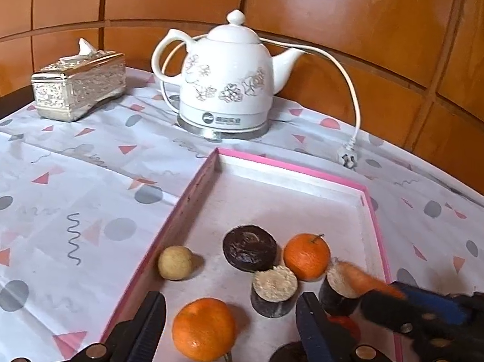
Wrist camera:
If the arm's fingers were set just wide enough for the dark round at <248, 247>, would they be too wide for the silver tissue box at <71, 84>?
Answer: no
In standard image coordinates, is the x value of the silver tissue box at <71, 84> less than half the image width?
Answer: yes
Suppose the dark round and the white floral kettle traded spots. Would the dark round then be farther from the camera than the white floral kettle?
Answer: yes
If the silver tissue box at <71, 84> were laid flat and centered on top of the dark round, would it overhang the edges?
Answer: yes
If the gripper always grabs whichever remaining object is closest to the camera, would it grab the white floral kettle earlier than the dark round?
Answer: no
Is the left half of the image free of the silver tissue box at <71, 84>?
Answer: no
